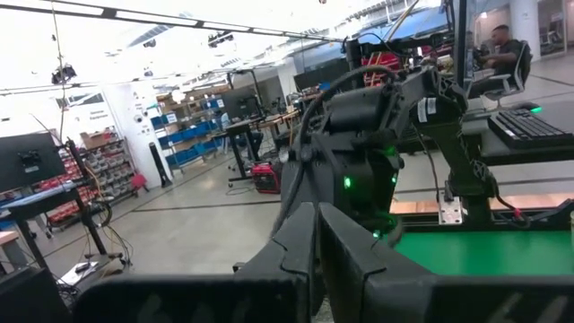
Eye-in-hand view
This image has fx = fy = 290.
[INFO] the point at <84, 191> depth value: 3.16 meters.
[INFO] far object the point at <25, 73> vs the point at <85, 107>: The point at <85, 107>.
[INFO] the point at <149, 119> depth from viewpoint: 5.89 meters.
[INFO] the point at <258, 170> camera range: 4.22 meters.
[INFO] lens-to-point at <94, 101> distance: 5.44 meters.
